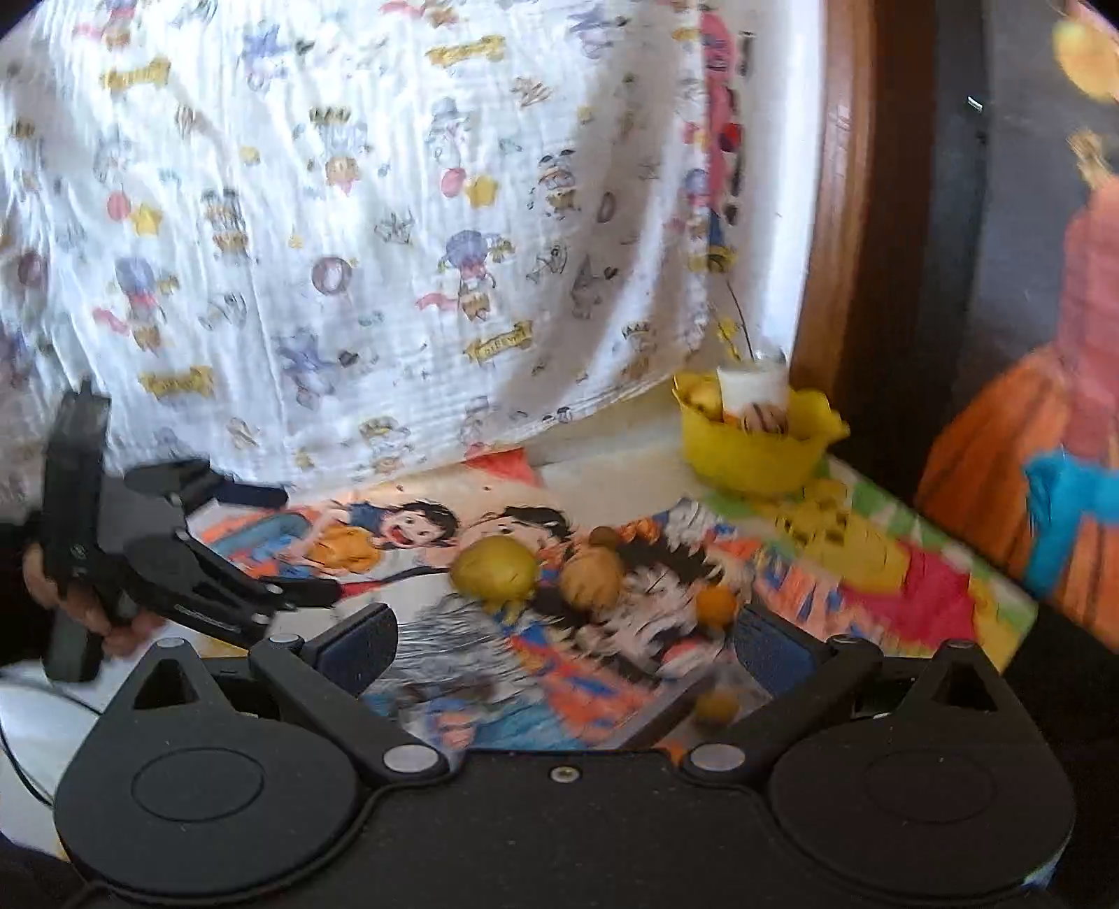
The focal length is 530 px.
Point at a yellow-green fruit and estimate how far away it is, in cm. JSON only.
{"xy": [495, 567], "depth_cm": 39.8}
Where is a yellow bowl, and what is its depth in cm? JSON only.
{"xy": [752, 455], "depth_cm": 53.1}
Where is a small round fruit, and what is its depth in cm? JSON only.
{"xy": [714, 707], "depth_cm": 31.7}
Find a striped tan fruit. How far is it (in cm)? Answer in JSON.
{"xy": [592, 579], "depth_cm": 40.1}
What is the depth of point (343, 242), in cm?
37.5
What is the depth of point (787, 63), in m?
0.49
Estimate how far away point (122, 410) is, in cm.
34.1
